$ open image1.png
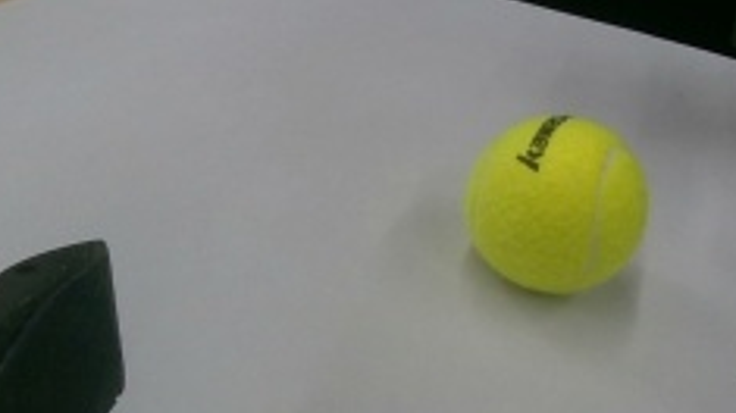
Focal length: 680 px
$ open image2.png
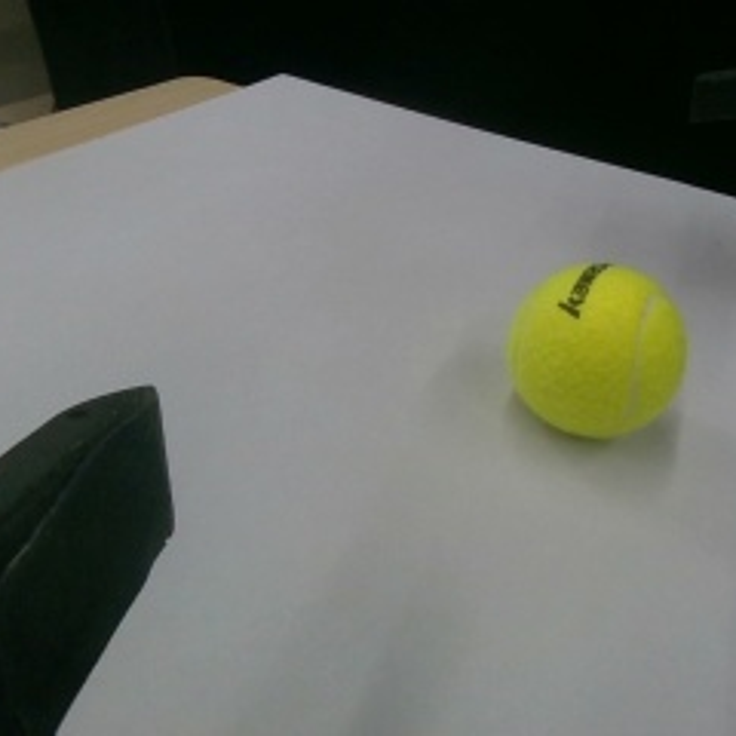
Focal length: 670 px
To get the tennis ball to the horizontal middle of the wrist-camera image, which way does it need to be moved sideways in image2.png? left
